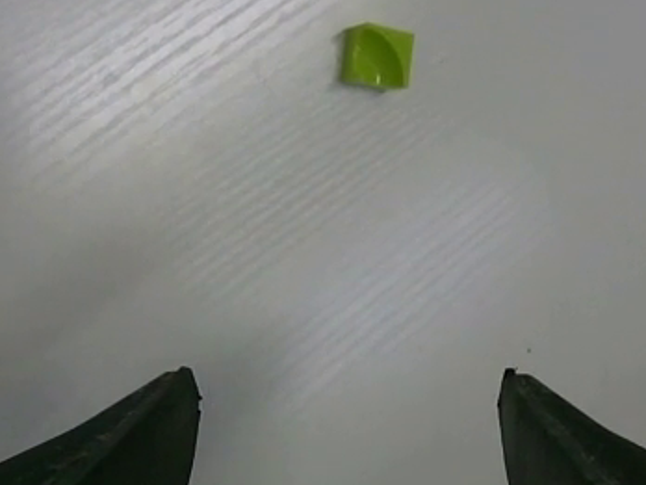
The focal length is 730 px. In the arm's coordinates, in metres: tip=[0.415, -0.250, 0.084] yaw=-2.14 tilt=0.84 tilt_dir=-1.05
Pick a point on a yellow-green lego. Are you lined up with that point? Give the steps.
Yellow-green lego: at (377, 54)
Where the gripper would land if lowered straight down: (240, 329)
Offset right in the picture ~ 0.040 m
Offset up in the picture ~ 0.079 m
Picture right, in the arm's axes = (cos(yaw), sin(yaw)) = (cos(-2.14), sin(-2.14)) = (-0.539, -0.842)
Picture up, in the arm's axes = (-sin(yaw), cos(yaw)) = (0.842, -0.539)
Move = offset right * picture right + offset up * picture up = 0.040 * (-0.539, -0.842) + 0.079 * (0.842, -0.539) = (0.045, -0.076) m
Goal = tip + move = (0.415, -0.250) + (0.045, -0.076) = (0.460, -0.326) m
Distance to move = sqrt(0.045**2 + (-0.076)**2) = 0.088 m
Lined up (within 0.02 m)? 0.088 >= 0.02, so no
